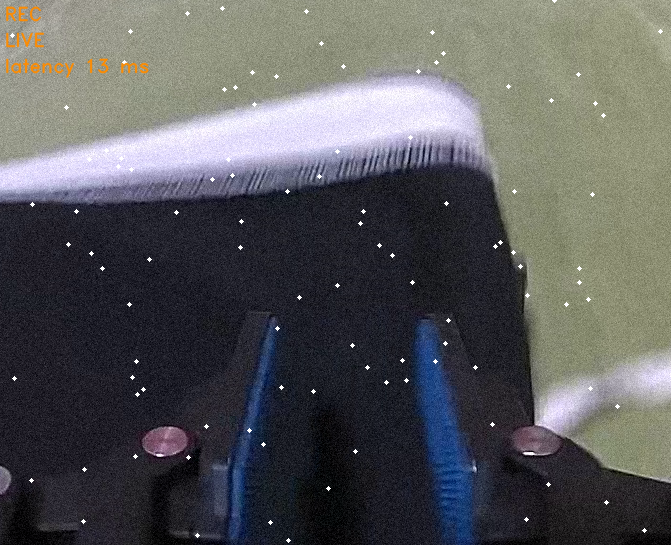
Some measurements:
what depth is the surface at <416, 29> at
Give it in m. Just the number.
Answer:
0.332
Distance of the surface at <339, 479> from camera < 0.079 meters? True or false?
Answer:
False
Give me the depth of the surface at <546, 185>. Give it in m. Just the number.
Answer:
0.238
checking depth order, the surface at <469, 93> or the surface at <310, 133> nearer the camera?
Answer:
surface at <310, 133>
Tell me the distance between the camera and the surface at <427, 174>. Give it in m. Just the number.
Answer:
0.175
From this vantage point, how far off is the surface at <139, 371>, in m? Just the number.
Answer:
0.189
